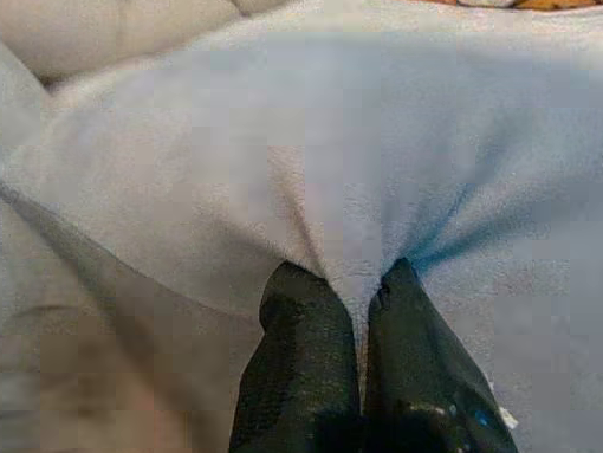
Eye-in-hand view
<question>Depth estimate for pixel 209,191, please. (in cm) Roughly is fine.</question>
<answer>Roughly 11 centimetres.</answer>
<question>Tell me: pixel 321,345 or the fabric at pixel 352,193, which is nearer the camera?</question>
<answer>Pixel 321,345 is in front.</answer>
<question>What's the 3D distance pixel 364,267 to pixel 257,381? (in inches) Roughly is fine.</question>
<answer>Straight line: 1 inch.</answer>
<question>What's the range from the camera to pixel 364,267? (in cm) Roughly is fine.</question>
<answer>8 centimetres.</answer>
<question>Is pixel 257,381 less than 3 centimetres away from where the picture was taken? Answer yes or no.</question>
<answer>No</answer>
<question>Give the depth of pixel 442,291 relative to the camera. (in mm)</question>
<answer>Somewhere near 102 millimetres.</answer>
